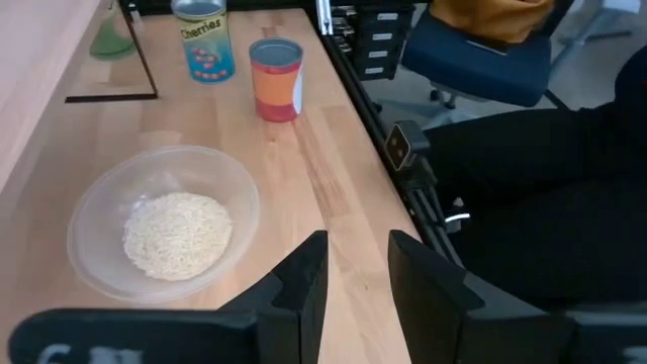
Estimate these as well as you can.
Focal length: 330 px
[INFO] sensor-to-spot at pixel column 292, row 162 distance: 15.6 in
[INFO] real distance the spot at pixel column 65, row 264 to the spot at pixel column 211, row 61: 11.8 in
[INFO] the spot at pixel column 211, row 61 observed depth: 17.7 in
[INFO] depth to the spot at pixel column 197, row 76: 18.5 in
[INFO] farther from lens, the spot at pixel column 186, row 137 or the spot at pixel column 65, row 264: The spot at pixel column 186, row 137
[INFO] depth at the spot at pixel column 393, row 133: 15.0 in
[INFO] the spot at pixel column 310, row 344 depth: 2.8 in
